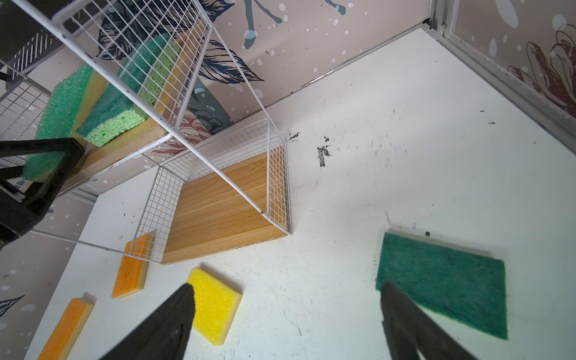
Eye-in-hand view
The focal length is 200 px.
Prompt: With the origin at the green sponge @ (454, 281) and x increasing to the left in the image, is the yellow sponge @ (217, 299)'s x coordinate positive or negative?
Response: Positive.

Prompt: Rotate this picture by 180°. Which side is the yellow sponge @ (217, 299) on relative to the green sponge @ (454, 281), right or left?
Response: Right.

